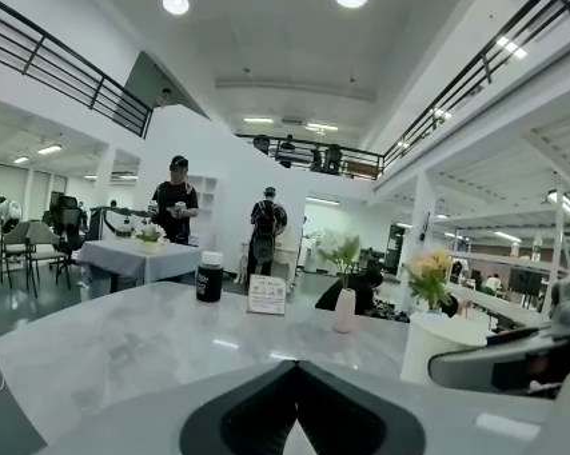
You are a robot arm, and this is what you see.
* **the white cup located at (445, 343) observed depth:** 4.6 in.
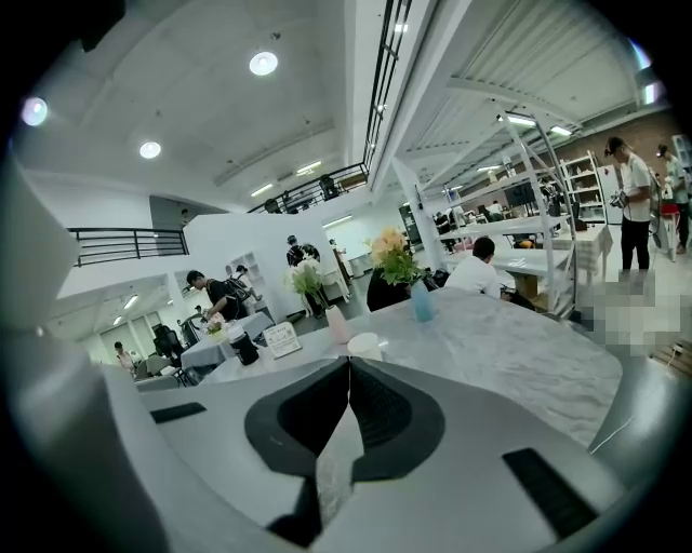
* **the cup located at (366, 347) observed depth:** 13.1 in.
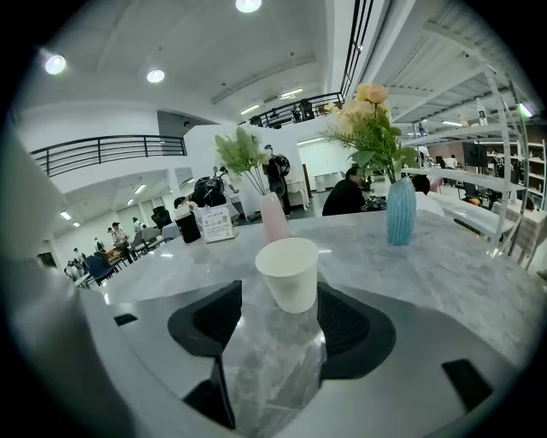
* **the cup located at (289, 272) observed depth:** 4.5 in.
